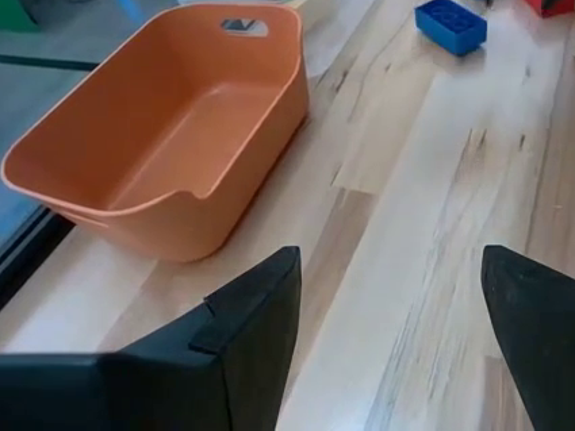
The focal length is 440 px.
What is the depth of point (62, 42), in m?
2.435
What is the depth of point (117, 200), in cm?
34.4
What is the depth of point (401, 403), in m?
0.219
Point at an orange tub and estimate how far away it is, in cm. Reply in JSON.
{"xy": [164, 127], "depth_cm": 38.3}
